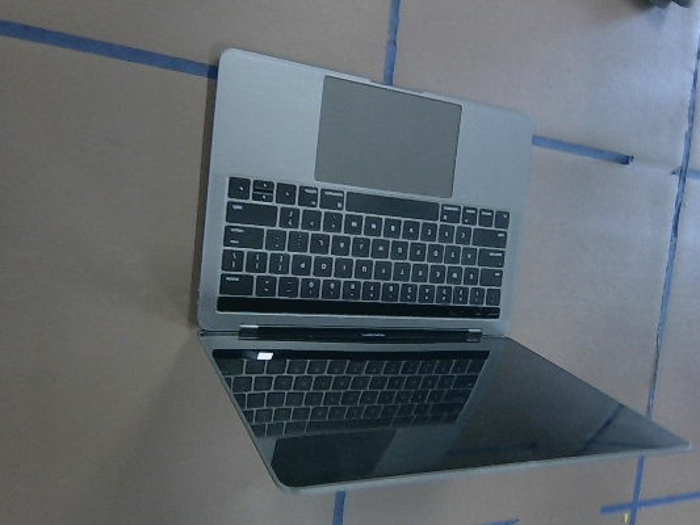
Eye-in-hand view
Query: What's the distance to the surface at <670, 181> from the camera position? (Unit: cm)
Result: 69.8 cm
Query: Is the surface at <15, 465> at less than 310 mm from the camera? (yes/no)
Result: no
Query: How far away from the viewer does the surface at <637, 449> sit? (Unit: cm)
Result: 39.2 cm
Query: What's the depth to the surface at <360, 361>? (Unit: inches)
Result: 18.1 in
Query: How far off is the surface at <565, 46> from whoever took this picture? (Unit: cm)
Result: 61.2 cm
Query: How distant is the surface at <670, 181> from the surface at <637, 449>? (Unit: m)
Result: 0.412 m
